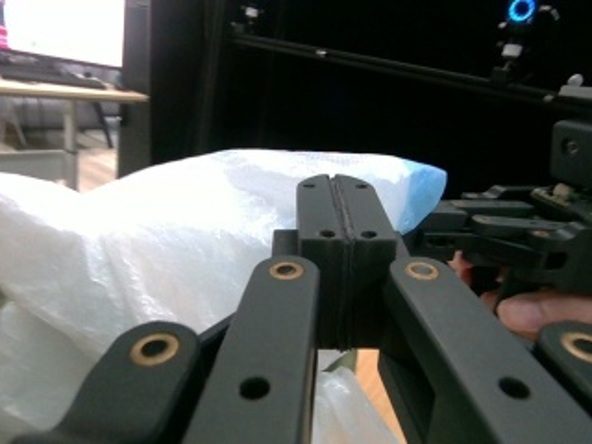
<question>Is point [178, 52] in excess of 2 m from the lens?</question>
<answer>nope</answer>
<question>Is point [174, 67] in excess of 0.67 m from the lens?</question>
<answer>yep</answer>
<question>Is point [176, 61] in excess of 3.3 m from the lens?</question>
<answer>nope</answer>
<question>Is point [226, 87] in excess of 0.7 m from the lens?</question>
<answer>yep</answer>
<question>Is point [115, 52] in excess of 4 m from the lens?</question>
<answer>nope</answer>
